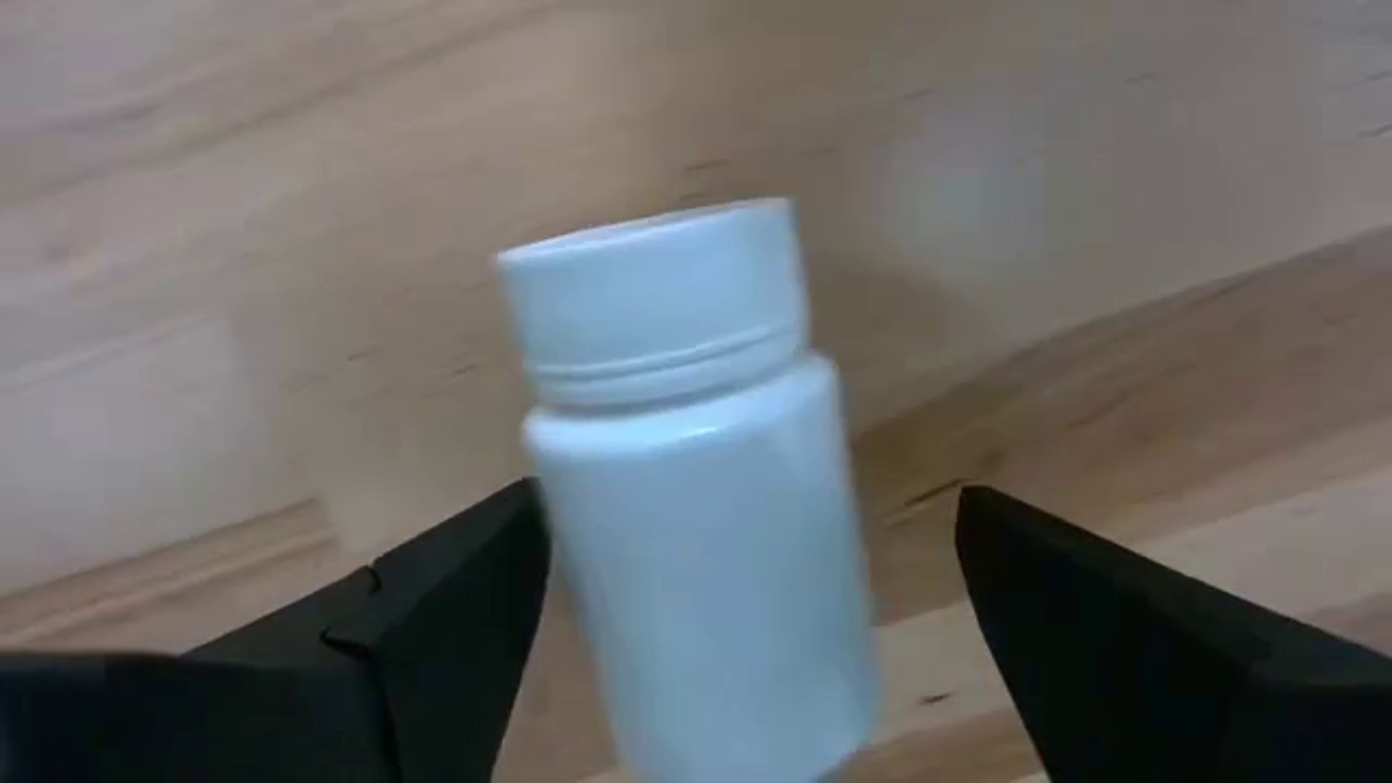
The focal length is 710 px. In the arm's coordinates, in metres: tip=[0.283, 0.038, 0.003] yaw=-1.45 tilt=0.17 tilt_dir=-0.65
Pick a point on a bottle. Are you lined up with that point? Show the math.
Bottle: pixel (684, 433)
Spot straight below the gripper: (765, 520)
Offset right in the image ≈ -0.015 m
Offset up in the image ≈ 0.023 m
Image right, in the arm's axes = (cos(yaw), sin(yaw)) = (cos(-1.45), sin(-1.45)) = (0.121, -0.993)
Image up, in the arm's axes = (-sin(yaw), cos(yaw)) = (0.993, 0.121)
Move = offset right * image right + offset up * image up = -0.015 * (0.121, -0.993) + 0.023 * (0.993, 0.121) = (0.021, 0.018) m
Goal = tip + move = (0.283, 0.038) + (0.021, 0.018) = (0.304, 0.056) m
Distance to move = sqrt(0.021^2 + 0.018^2) = 0.028 m
Lined up (within 0.02 m)? 0.028 >= 0.02, so no
